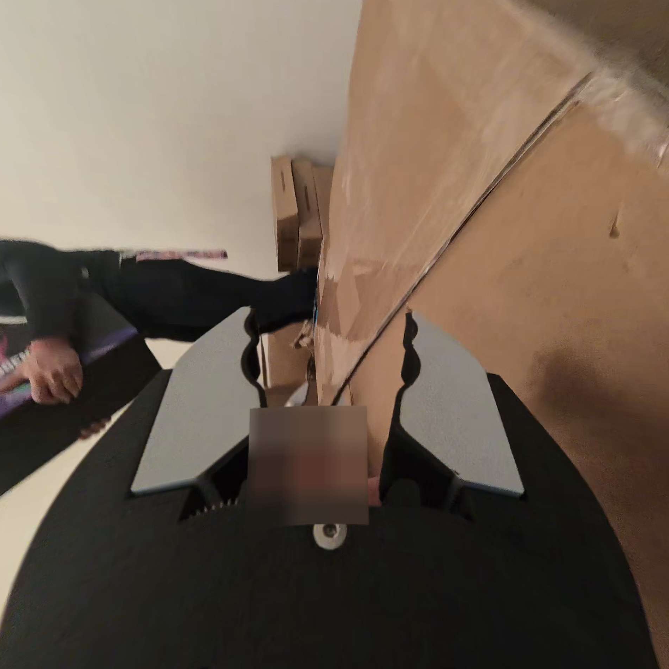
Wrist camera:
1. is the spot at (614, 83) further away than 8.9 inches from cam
no
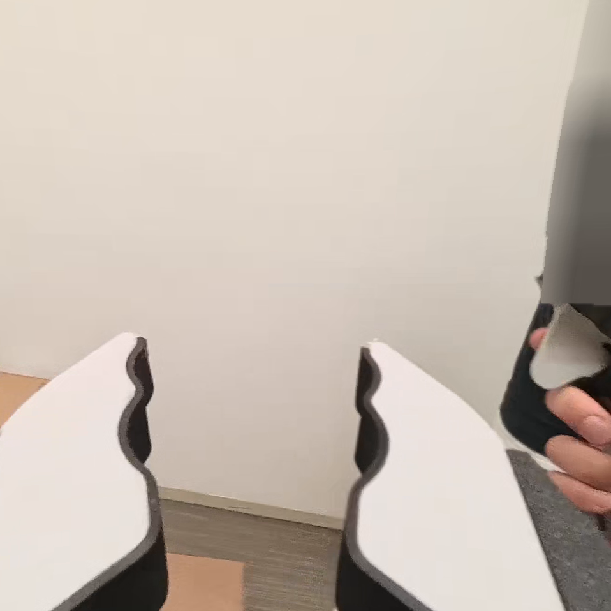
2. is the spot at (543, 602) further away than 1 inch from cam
yes
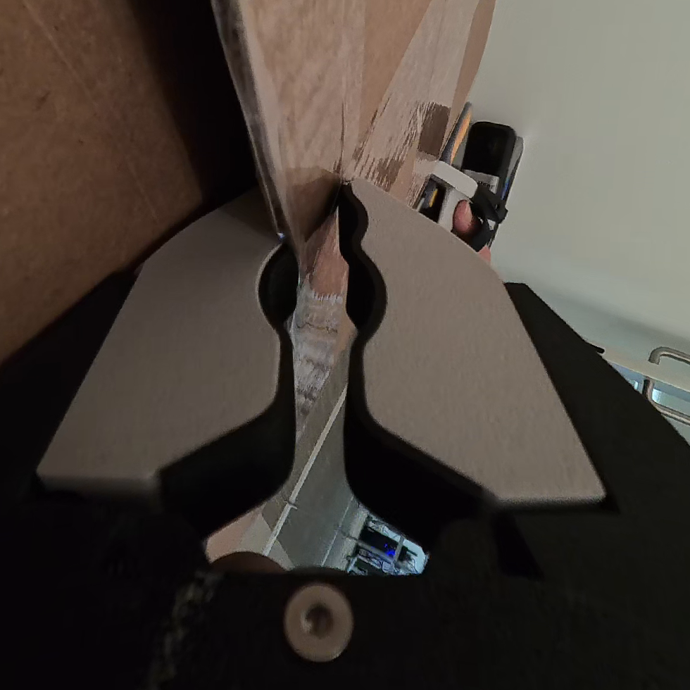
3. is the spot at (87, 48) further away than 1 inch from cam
yes
